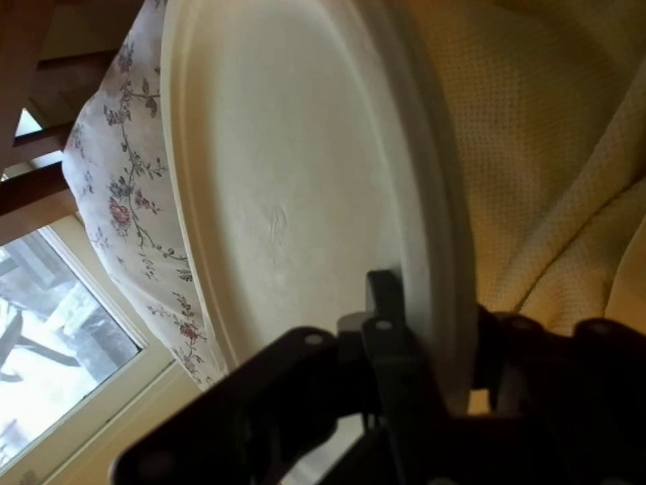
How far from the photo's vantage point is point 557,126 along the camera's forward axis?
292 mm

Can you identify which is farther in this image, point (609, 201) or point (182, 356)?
point (182, 356)

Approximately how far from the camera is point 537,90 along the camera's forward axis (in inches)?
11.18

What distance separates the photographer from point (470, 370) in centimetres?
12.8

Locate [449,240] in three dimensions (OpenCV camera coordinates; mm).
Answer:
(31, -1, 122)

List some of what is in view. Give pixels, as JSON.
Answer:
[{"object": "plates", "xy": [295, 169]}]

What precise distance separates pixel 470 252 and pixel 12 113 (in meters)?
0.44

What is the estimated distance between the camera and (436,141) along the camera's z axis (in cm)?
12.2

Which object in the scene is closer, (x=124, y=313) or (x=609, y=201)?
(x=609, y=201)

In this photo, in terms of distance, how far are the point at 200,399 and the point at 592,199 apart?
0.28 m

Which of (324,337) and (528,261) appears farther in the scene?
(528,261)

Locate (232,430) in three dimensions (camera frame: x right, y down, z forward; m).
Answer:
(-0.017, 0.034, 0.090)

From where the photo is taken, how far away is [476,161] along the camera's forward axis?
0.32 meters

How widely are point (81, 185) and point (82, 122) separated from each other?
0.07 m

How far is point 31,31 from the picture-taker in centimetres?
36.8

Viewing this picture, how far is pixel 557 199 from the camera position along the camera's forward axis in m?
0.32

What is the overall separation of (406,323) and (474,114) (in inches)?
8.39

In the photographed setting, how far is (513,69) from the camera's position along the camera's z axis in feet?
0.92
